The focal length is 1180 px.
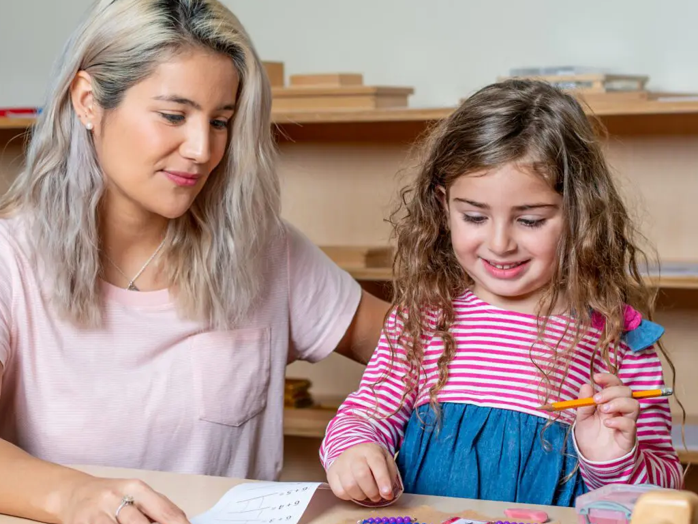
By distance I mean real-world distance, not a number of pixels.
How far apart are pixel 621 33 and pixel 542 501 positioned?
154cm

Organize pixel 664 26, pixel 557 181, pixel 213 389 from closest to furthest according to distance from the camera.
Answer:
pixel 557 181 → pixel 213 389 → pixel 664 26

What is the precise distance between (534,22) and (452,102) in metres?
0.28

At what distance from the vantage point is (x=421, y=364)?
1571 millimetres

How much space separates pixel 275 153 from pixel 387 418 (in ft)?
1.61

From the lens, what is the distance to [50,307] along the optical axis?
5.43 feet

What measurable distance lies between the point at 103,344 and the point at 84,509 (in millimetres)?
519

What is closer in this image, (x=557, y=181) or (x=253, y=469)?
(x=557, y=181)

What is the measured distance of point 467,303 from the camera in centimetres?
160

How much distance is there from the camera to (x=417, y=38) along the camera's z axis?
2932 millimetres

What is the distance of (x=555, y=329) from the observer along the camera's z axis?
153cm

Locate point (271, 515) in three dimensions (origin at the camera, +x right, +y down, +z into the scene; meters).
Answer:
(-0.08, 0.27, 1.27)

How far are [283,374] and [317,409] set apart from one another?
1.03 metres

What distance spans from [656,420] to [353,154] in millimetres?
1721

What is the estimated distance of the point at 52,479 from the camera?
4.24 feet

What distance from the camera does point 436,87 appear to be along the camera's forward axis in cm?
292

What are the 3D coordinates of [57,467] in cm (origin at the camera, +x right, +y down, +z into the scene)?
(-33, 23, 133)

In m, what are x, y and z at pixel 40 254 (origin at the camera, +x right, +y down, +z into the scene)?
(-0.43, -0.01, 1.66)

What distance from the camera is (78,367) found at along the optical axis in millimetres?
1678

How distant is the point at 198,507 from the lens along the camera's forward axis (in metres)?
1.32

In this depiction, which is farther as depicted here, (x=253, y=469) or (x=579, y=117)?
(x=253, y=469)

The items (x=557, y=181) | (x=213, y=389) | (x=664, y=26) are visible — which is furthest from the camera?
(x=664, y=26)

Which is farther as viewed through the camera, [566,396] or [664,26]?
[664,26]
